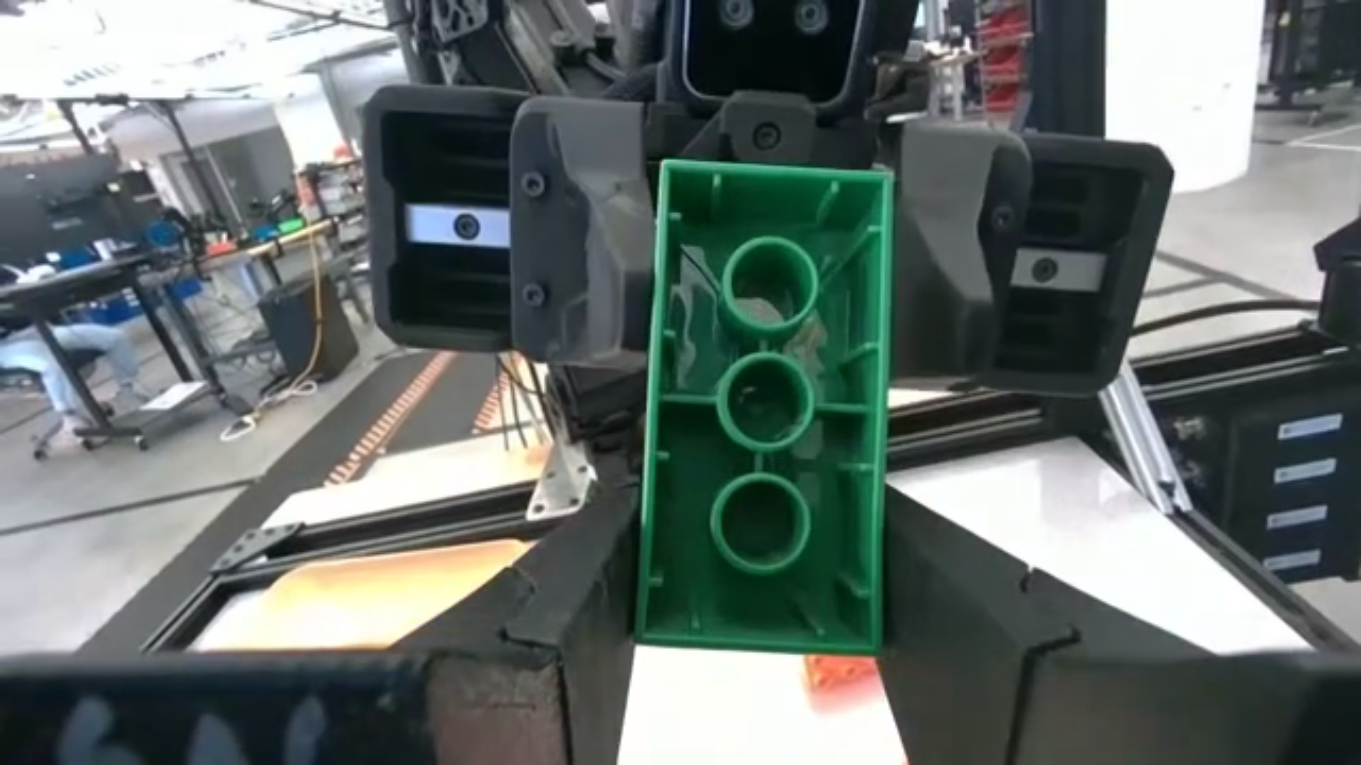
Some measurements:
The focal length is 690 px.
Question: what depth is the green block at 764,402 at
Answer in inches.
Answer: 3.9

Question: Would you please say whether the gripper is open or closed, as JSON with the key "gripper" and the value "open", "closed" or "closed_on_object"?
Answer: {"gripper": "closed_on_object"}

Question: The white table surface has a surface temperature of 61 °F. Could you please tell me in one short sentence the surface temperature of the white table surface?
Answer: The white table surface is at 61 °F.

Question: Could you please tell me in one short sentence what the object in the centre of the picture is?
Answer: It is a green plastic toy brick, seen from its hollow underside.

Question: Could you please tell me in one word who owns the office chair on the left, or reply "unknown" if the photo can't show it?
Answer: Unknown

